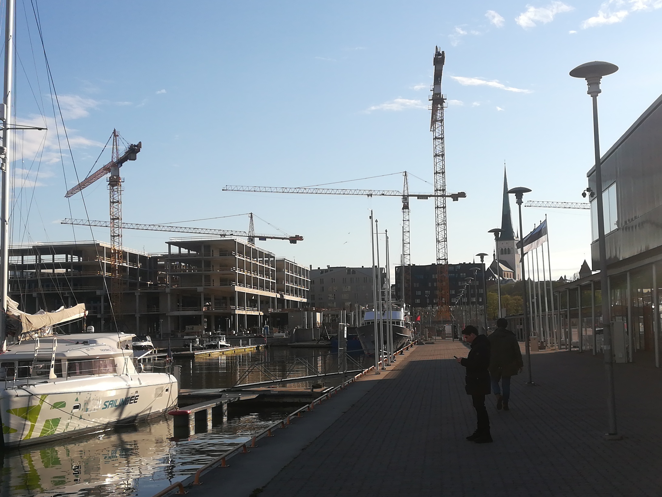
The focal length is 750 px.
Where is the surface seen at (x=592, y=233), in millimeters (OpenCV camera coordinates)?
(12308, -674, 35427)

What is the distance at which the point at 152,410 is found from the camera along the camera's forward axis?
76.5ft

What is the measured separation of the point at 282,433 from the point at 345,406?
4.24m

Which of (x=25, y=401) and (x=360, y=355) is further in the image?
(x=360, y=355)

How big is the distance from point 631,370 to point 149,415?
15.7 meters

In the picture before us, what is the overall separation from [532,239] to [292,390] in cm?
1521

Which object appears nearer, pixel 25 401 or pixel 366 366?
pixel 25 401

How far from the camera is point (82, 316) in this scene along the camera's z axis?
2496cm

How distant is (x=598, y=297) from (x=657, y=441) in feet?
136

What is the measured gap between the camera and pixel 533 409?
1541 cm

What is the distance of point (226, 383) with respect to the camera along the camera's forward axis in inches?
1513

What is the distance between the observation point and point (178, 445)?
19.2 m

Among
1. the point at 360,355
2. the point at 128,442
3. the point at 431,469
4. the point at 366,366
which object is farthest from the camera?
the point at 360,355

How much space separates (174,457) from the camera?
17247 mm

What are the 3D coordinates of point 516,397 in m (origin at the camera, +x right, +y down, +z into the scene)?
(4.44, 3.57, 17.87)

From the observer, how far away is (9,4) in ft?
72.7

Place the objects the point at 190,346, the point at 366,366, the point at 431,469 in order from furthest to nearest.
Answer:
1. the point at 190,346
2. the point at 366,366
3. the point at 431,469

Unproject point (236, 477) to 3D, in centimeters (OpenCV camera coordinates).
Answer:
(-122, 298, 960)

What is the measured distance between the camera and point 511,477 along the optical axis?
29.2 feet

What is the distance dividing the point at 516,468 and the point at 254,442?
15.8ft

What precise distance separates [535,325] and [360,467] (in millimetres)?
57116

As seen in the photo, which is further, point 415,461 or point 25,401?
point 25,401

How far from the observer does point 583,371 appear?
1011 inches
